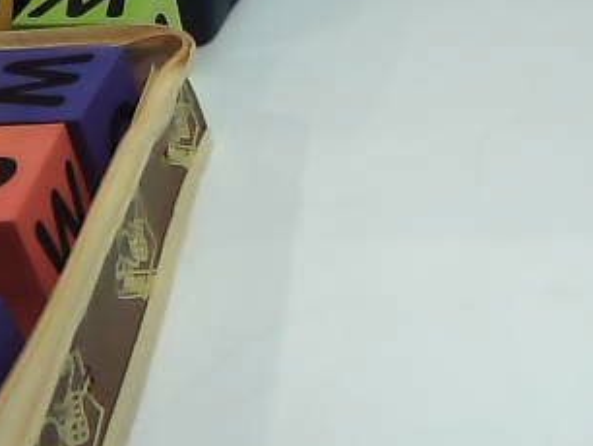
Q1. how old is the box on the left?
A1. can't tell its age from a photo.

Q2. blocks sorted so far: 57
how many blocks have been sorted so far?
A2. 57 blocks

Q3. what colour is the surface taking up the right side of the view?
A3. it's a pale white.

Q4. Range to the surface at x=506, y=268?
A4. 29.8cm

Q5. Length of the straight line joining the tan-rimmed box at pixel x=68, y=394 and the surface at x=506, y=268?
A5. 14.7cm

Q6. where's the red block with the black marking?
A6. it's inside the box with the tan rim, on the left.

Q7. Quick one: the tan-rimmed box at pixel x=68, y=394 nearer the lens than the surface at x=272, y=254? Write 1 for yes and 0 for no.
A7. 1

